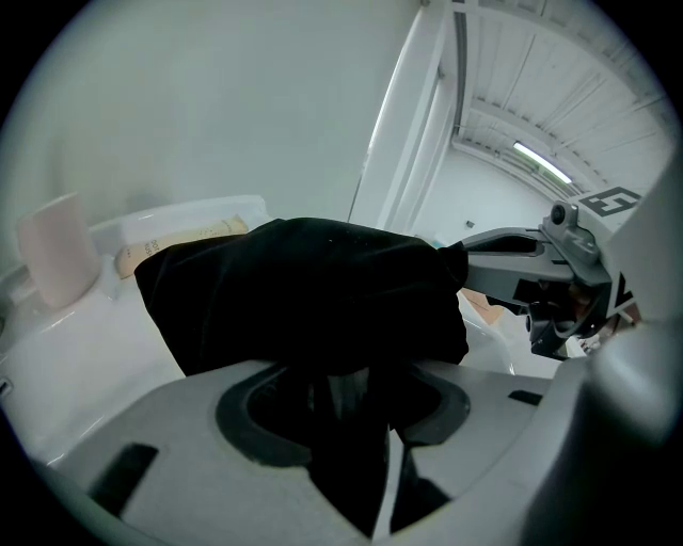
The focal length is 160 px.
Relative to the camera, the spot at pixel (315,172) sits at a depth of 60.8 centimeters.
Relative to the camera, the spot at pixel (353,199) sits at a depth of 101.4 centimeters.
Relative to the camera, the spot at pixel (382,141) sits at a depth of 79.4 centimeters.
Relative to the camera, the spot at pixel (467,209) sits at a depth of 296.4 centimeters.
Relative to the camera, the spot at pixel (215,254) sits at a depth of 11.4 centimeters.
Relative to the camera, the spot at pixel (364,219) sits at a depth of 103.7 centimeters.
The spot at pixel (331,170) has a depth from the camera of 68.3 centimeters.
